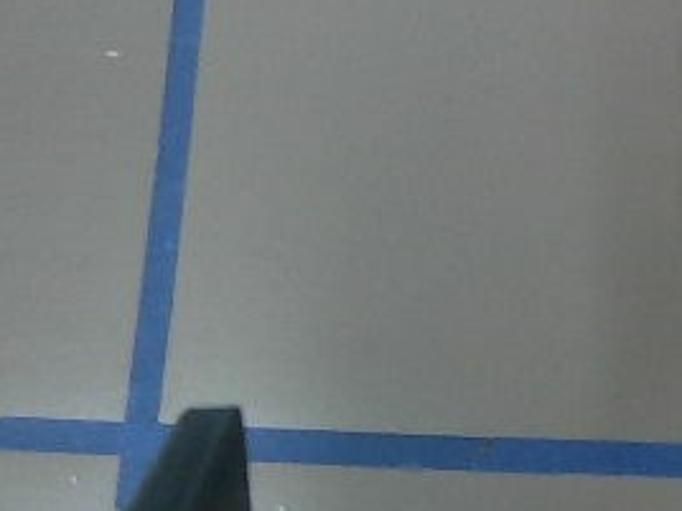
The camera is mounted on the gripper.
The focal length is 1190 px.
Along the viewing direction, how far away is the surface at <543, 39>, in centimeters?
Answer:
35.9 centimeters
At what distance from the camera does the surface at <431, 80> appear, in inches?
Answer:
14.3 inches
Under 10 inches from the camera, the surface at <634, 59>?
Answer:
no
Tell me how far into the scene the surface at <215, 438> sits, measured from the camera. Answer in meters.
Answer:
0.141 meters
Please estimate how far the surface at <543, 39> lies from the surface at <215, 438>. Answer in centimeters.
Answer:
24.7 centimeters
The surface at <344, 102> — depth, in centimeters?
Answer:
36.6 centimeters
